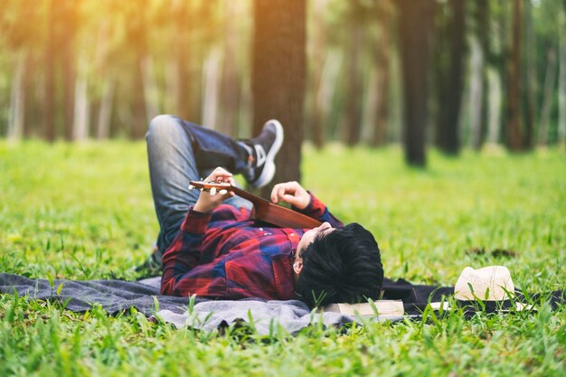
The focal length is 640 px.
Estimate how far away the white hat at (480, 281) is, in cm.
357.8
